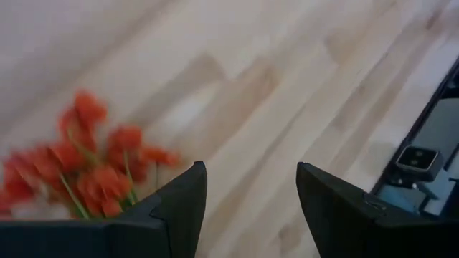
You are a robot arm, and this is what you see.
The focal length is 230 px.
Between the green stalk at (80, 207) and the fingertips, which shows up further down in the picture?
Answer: the green stalk at (80, 207)
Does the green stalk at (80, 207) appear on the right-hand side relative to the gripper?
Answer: no
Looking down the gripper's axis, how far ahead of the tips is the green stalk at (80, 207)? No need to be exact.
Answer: 2 in
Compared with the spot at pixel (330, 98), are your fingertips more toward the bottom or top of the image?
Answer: bottom
